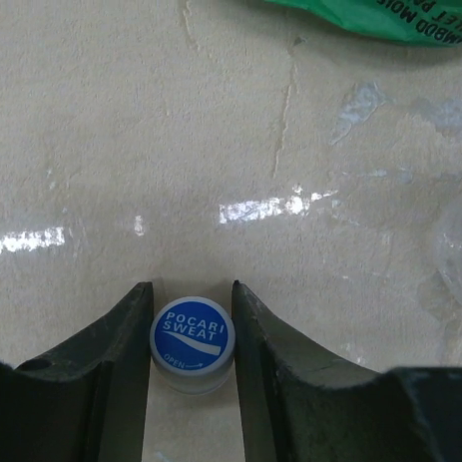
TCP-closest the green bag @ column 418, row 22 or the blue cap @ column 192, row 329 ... blue cap
